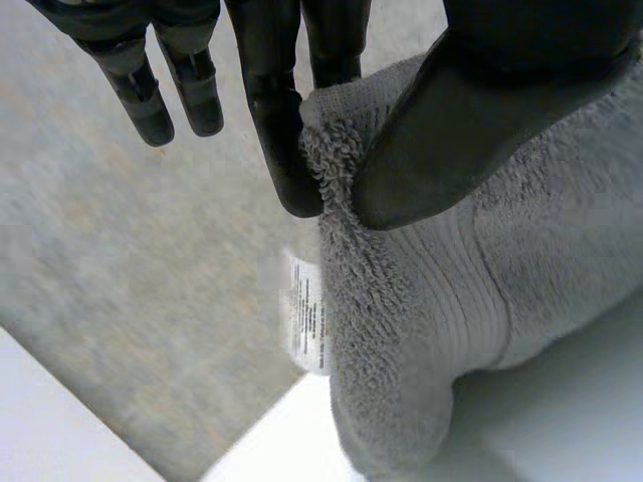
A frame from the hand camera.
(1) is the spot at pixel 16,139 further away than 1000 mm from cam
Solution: no
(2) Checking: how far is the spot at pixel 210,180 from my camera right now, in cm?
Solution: Estimated at 60.4 cm.
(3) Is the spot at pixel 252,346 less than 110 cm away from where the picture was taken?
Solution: yes
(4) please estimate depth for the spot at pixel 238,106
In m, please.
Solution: I'd estimate 0.615 m.
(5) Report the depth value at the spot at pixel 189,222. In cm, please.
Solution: Depth: 59.7 cm.
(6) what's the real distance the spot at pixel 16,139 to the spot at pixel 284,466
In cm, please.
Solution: That's roughly 56.6 cm.
